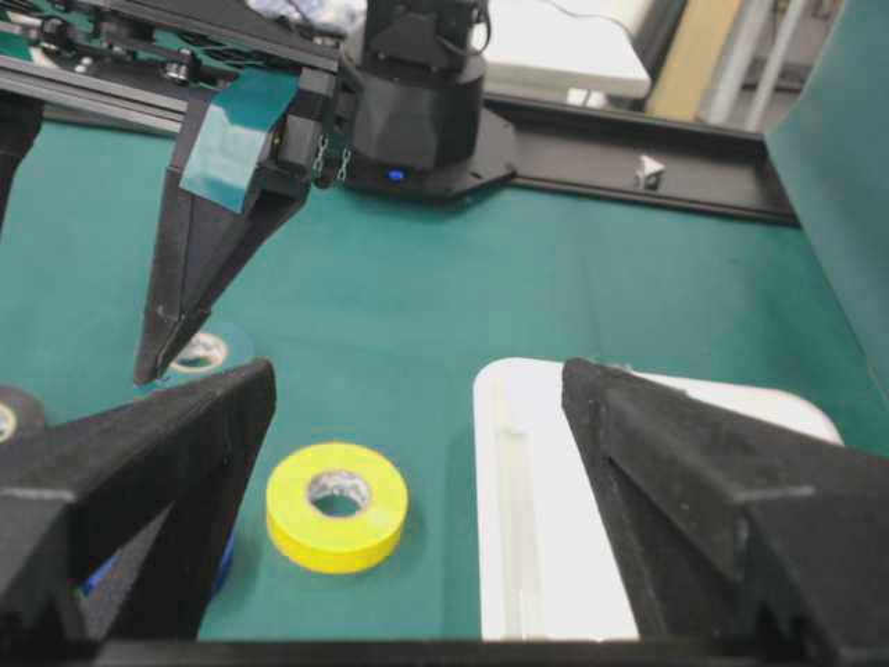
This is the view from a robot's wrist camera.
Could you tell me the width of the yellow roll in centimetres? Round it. 7 cm
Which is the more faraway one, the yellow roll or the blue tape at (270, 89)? The yellow roll
